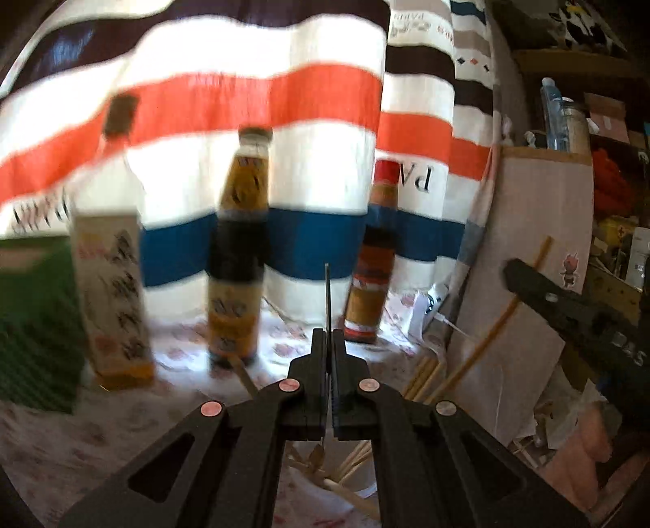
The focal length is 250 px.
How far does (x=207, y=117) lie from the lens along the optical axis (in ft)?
0.589

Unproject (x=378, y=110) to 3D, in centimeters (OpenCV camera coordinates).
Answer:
(5.4, -15.8, 20.5)

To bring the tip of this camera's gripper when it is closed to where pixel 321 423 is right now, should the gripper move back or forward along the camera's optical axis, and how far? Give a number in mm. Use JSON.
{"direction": "back", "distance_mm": 63}

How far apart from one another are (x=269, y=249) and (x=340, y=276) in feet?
0.242

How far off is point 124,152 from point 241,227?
13.0cm

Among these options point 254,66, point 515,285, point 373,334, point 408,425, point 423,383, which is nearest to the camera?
point 408,425

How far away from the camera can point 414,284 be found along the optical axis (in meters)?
0.350

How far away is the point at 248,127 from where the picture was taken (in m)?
0.197

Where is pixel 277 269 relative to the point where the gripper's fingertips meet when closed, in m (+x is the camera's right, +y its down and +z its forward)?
(-0.044, -0.036, 0.108)

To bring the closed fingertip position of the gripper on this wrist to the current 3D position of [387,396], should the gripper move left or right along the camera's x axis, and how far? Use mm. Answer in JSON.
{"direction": "right", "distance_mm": 21}

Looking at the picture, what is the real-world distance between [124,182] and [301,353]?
265mm

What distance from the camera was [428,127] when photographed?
276 mm

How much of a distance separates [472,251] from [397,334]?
0.182 metres

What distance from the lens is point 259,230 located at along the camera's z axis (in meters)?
0.223

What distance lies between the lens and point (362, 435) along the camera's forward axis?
0.067m

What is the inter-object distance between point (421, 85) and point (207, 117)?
0.930 feet

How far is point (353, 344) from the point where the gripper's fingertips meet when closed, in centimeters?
22.1

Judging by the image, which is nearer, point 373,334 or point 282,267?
point 282,267

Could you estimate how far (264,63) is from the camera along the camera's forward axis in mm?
182

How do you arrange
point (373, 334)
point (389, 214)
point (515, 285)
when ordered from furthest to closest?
point (373, 334) → point (389, 214) → point (515, 285)

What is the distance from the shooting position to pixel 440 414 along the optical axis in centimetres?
6.1

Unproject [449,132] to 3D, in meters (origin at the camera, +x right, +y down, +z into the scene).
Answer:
(0.180, -0.198, 0.283)

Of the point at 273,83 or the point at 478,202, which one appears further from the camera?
the point at 478,202

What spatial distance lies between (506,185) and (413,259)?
20.5cm

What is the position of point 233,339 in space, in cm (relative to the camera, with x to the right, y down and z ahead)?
(-9.0, 6.8, 23.4)

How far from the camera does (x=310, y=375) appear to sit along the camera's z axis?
8.8 centimetres

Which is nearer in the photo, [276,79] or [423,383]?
[276,79]
